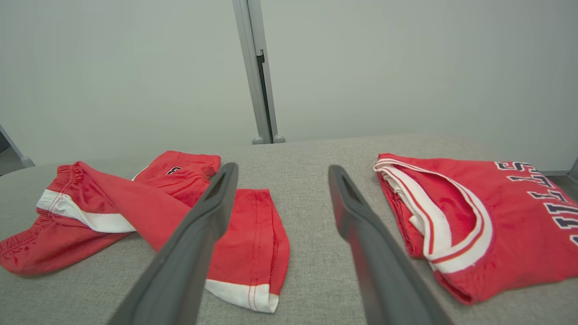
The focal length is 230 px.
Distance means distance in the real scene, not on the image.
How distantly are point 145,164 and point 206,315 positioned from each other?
0.347 metres

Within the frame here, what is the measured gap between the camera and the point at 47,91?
28.54 inches

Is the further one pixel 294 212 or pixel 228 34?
pixel 228 34

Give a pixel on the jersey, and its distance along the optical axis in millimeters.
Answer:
[479,217], 213 millimeters

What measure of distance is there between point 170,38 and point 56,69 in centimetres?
41.7

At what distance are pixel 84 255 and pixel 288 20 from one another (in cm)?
61.2

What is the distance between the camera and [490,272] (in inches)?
7.17

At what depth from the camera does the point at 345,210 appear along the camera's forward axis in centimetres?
8.3

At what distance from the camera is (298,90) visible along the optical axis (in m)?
0.672

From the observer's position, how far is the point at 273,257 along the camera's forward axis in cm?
20.7

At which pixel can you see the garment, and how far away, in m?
[150,212], 0.237 m

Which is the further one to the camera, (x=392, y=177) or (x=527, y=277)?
(x=392, y=177)

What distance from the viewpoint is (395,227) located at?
0.806ft

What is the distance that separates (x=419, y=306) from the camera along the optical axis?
55 mm

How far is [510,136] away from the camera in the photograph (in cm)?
69.9

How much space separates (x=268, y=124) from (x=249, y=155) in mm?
352

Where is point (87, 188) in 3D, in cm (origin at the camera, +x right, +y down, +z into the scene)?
(-24.1, 3.1, 26.7)

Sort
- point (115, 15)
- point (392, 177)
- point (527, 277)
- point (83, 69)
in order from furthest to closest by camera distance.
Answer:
point (83, 69), point (115, 15), point (392, 177), point (527, 277)

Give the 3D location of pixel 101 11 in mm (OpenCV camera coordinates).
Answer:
(-508, -409, 586)
